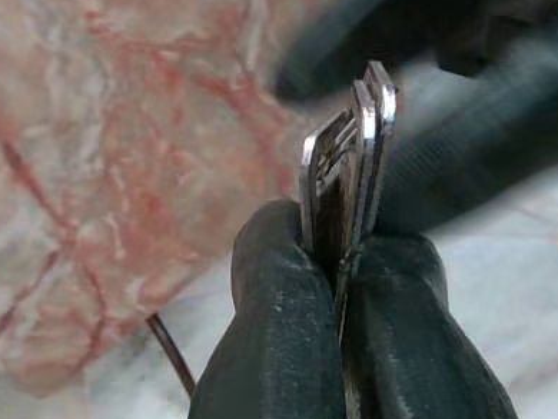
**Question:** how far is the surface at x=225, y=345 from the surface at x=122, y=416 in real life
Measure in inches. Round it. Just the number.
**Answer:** 41

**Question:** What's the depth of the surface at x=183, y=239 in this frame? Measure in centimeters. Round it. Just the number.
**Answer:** 84

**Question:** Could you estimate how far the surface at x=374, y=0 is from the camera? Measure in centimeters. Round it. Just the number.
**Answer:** 13

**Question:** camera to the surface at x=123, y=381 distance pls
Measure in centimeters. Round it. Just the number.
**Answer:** 106

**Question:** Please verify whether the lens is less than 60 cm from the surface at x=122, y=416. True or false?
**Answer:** False

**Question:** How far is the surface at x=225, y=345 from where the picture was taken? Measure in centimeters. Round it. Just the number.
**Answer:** 7

